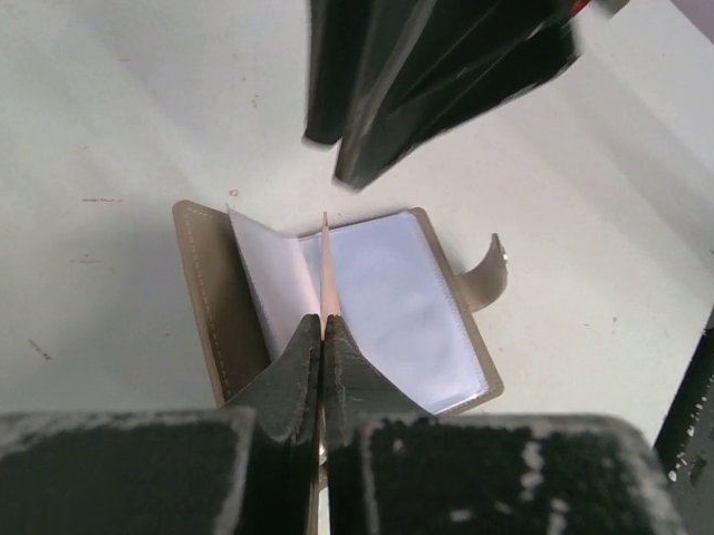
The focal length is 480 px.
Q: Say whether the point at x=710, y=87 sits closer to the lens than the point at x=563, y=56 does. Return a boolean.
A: false
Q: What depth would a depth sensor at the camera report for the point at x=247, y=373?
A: 141 mm
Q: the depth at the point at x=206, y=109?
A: 238 mm
